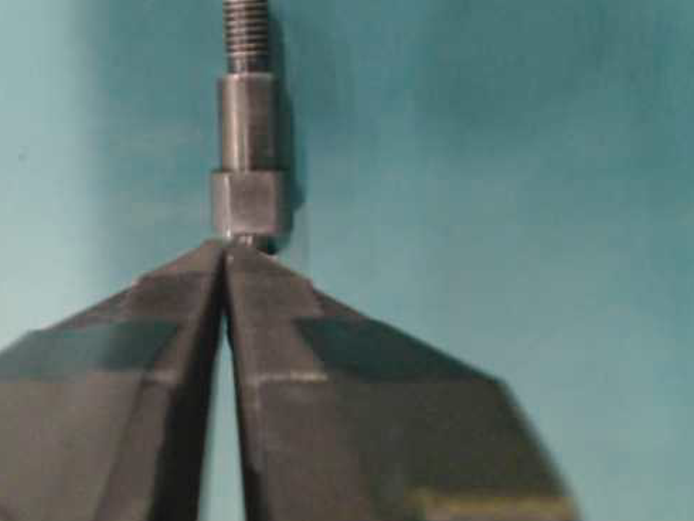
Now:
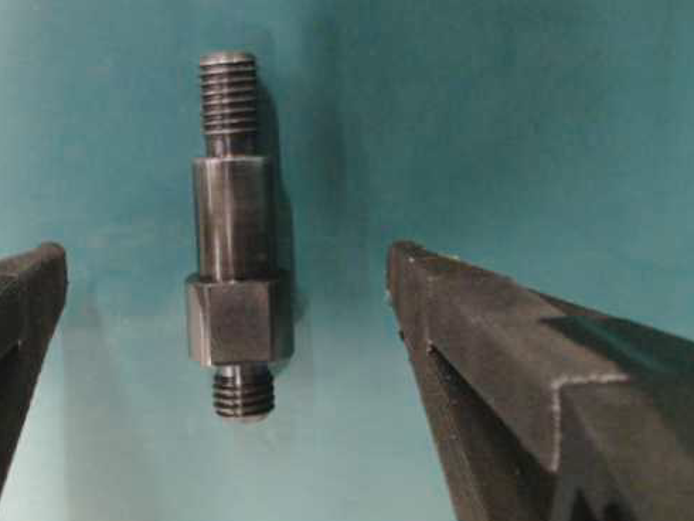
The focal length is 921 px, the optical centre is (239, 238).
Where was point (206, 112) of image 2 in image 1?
[228, 39]
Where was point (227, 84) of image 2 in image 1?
[244, 16]
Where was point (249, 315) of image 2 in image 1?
[259, 197]
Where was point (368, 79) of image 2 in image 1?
[357, 14]
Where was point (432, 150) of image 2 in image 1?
[406, 71]
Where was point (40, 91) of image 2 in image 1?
[98, 20]
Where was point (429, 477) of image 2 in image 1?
hidden
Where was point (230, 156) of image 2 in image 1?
[246, 73]
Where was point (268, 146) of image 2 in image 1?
[276, 65]
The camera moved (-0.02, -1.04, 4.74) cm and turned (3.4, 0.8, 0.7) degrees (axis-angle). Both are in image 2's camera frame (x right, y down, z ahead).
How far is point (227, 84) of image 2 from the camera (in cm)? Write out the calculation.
Match in image 1: (244, 16)
Lens distortion: small
Without the rotation = (244, 16) rotated by (-3.4, -0.8, -0.7) degrees = (229, 73)
Parallax in y = 73 - 84 = -11 px
Pixels from centre = 73 - 238 = -165 px
Depth = (focal length · move down - pixels from centre · move ahead) / parallax = (921 · (-1.04) - (-165) · 4.74) / (-11) = (-957.84 - (-782.1)) / (-11) = -175.74 / (-11) = 16.0 cm
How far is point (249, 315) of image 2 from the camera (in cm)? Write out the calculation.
Match in image 1: (259, 197)
Lens distortion: small
Without the rotation = (259, 197) rotated by (-3.4, -0.8, -0.7) degrees = (246, 252)
Parallax in y = 252 - 315 = -63 px
Pixels from centre = 252 - 238 = 14 px
Depth = (focal length · move down - pixels from centre · move ahead) / parallax = (921 · (-1.04) - 14 · 4.74) / (-63) = (-957.84 - 66.36) / (-63) = -1024.2 / (-63) = 16.3 cm
